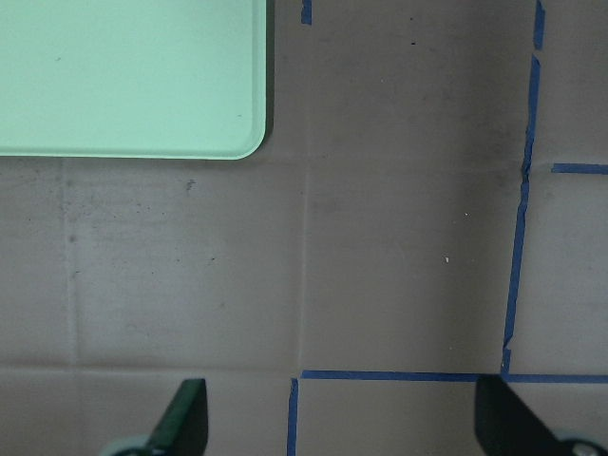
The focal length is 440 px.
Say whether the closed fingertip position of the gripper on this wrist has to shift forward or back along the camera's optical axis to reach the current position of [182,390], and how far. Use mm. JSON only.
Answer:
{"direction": "back", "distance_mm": 26}

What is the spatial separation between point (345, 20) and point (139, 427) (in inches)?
19.66

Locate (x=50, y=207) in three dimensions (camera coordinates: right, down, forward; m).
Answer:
(-0.273, -0.018, 0.462)

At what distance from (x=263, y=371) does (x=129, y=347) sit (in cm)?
15.1

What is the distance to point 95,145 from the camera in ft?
1.483

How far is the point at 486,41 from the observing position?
0.448 m

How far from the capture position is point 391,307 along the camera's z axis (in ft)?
1.601

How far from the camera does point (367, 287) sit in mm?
484

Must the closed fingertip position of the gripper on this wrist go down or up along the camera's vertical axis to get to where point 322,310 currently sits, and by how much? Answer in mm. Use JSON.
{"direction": "down", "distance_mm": 34}

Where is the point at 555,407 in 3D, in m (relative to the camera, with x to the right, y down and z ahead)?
(0.287, 0.213, 0.511)

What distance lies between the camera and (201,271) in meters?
0.476

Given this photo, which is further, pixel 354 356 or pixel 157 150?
pixel 354 356

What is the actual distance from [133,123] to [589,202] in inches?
19.38

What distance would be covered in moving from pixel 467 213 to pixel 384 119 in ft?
0.446

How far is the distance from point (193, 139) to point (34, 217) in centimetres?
18.9

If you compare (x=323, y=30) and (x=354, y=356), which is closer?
(x=323, y=30)

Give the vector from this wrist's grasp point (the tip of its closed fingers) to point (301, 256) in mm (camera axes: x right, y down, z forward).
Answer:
(-20, -26, 317)

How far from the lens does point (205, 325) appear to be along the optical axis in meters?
0.486

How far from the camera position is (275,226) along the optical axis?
1.545 ft

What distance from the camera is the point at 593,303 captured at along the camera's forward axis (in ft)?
1.619

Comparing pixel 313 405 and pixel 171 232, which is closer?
pixel 171 232

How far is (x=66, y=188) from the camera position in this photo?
459mm

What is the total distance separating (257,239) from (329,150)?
122mm

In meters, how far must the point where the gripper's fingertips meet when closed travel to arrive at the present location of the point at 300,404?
0.373

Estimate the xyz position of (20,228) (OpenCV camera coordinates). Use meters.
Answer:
(-0.307, 0.004, 0.464)
